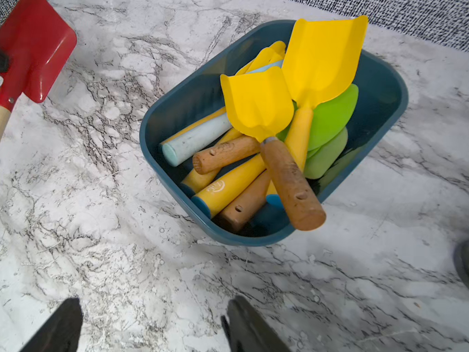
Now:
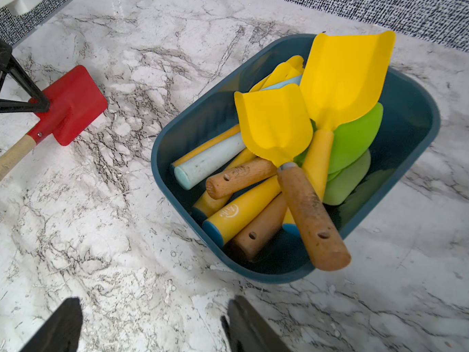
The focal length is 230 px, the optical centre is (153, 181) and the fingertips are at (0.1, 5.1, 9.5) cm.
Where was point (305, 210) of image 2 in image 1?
[285, 176]
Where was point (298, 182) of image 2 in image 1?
[279, 153]
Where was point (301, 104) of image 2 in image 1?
[283, 85]
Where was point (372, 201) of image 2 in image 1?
[346, 170]
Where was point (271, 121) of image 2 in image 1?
[255, 101]
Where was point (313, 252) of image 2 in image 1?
[292, 212]
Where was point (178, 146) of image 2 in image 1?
[166, 126]
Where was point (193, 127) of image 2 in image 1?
[180, 109]
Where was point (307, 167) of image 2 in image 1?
[288, 143]
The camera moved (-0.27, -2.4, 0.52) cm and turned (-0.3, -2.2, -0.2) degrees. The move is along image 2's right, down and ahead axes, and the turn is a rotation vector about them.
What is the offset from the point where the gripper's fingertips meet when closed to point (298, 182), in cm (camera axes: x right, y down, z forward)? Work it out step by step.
Match in image 1: (279, 153)
Lens distortion: small
Without the rotation = (279, 153) rotated by (0.3, 2.2, 0.2) degrees = (291, 152)
Shift in y = 152 - 182 = -30 px
Pixels from centre = 152 - 181 = -29 px
Depth = (focal length * move down - pixels from centre * move ahead) / shift = (230 * (-2.4) - (-29) * 0.52) / (-30) = (-552 - (-15.08)) / (-30) = -536.92 / (-30) = 17.9 cm
Right of the camera = (x - centre x) * depth / focal length = (298 - 153) * 17.9 / 230 = 11.3 cm
Down from the camera = (y - centre y) * depth / focal length = (182 - 181) * 17.9 / 230 = 0.1 cm
From the fingertips = (right, down, depth) - fingertips = (11.3, 0.1, 17.9) - (0.1, 5.1, 9.5) = (11.2, -5.0, 8.4) cm
Between the fingers? no
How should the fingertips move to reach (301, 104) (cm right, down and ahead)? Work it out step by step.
Match in image 1: (283, 85)
Lens distortion: small
Without the rotation = (283, 85) rotated by (0.3, 2.2, 0.2) degrees = (296, 82)
Shift in y = 82 - 104 = -22 px
Pixels from centre = 82 - 181 = -99 px
Depth = (focal length * move down - pixels from centre * move ahead) / shift = (230 * (-2.4) - (-99) * 0.52) / (-22) = (-552 - (-51.48)) / (-22) = -500.52 / (-22) = 22.8 cm
Right of the camera ~ 14.8 cm
Down from the camera ~ -7.1 cm
From the fingertips = (right, down, depth) - fingertips = (14.8, -7.1, 22.8) - (0.1, 5.1, 9.5) = (14.7, -12.2, 13.3) cm
Between the fingers? no
